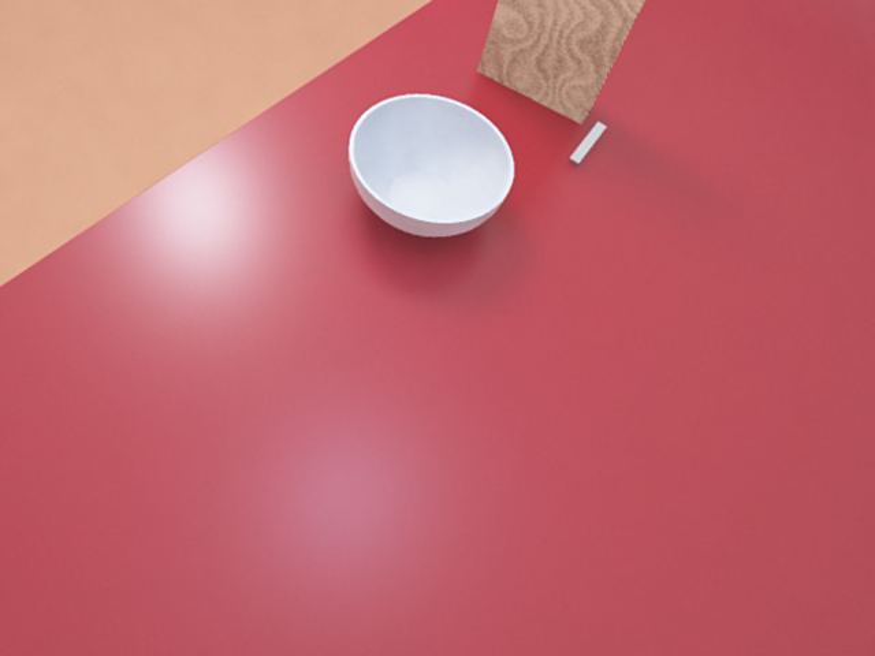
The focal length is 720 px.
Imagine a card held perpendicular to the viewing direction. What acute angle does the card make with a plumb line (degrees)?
59°
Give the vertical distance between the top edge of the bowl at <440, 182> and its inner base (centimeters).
5.5 centimeters
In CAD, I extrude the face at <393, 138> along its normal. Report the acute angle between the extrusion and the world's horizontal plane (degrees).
41°
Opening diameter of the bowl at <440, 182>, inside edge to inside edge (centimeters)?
13.5 centimeters
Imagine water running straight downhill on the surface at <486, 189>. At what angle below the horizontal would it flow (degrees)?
49°
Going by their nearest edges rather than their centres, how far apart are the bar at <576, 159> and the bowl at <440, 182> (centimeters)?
9.6 centimeters
